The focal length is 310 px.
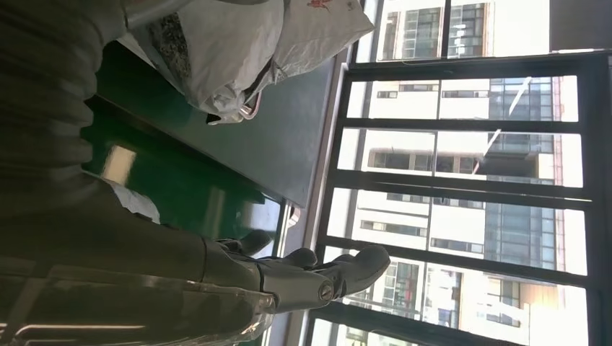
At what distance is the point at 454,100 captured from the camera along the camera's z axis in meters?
2.841

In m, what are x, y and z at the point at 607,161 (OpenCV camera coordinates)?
(2.145, -0.111, 2.185)

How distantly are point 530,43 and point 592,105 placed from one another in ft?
2.349

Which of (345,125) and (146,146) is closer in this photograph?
(146,146)

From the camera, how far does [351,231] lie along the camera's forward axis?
2836mm

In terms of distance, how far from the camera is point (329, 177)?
2.996 m

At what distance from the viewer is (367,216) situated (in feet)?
9.295

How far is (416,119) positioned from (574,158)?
48.47 inches

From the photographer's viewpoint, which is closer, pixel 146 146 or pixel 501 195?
pixel 146 146

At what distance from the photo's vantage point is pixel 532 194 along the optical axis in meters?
2.370

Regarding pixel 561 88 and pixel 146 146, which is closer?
pixel 146 146

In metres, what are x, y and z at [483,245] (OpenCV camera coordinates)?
(1.398, 0.538, 2.410)

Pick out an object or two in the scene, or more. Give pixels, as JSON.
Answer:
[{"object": "scale package", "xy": [230, 43]}]

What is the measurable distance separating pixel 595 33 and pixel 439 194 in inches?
64.22

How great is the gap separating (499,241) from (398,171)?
973 mm

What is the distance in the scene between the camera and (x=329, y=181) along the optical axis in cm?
298.2

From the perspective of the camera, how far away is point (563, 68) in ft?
8.176

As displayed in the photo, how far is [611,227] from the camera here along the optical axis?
2096mm
